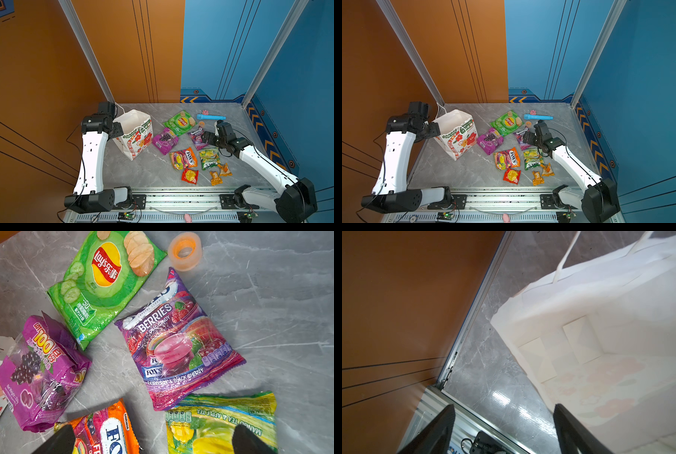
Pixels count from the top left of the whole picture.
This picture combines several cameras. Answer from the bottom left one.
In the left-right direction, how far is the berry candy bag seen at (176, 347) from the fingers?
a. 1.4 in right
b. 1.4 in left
a.
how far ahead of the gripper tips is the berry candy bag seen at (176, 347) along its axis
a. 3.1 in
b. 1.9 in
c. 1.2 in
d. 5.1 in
d.
